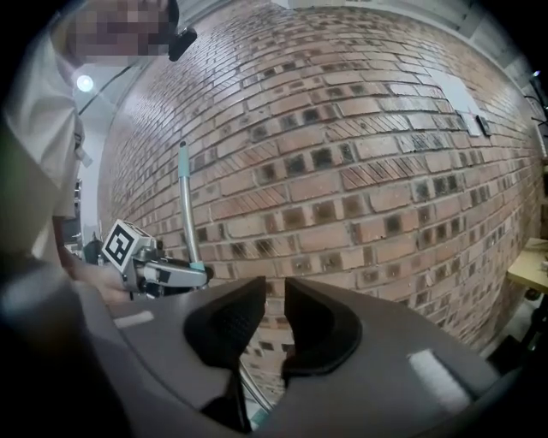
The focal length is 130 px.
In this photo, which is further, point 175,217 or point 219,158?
point 175,217

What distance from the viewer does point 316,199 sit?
0.285 meters

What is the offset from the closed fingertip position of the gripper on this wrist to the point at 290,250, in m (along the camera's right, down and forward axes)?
(0.047, 0.032, 0.198)

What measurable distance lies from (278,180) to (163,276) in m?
0.301

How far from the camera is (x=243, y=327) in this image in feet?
0.235

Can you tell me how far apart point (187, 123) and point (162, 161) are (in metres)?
0.216

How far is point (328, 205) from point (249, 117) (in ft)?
1.103

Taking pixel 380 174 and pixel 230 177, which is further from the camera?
pixel 230 177

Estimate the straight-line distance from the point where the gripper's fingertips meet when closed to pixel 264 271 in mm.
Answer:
241

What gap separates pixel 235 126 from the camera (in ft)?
1.126

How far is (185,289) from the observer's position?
0.573ft

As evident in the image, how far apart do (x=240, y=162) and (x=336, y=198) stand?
26.9 cm

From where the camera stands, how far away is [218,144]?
1.187 ft

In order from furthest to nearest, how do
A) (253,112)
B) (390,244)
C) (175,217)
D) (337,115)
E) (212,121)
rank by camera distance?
1. (175,217)
2. (212,121)
3. (253,112)
4. (337,115)
5. (390,244)

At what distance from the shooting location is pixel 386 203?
23.7 cm

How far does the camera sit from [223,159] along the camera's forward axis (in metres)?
0.356

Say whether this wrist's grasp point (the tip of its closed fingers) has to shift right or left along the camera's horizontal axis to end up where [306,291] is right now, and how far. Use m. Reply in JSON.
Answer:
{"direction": "right", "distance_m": 0.030}

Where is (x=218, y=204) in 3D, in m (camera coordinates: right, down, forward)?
(-0.163, -0.032, 0.364)

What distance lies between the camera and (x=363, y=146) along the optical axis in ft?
0.810

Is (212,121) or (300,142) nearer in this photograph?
(300,142)

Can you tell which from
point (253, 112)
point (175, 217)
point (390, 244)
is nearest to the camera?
point (390, 244)

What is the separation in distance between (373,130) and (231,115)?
414mm

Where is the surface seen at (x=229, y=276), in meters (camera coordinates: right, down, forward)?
(-0.134, 0.188, 0.360)

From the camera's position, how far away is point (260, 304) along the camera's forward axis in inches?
3.77

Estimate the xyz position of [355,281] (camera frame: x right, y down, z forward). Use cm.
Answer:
(19.6, 15.8, 25.9)

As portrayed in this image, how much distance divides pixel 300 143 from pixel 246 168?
156 millimetres

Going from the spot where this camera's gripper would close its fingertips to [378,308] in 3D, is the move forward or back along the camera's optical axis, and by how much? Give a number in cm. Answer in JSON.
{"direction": "back", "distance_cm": 5.7}
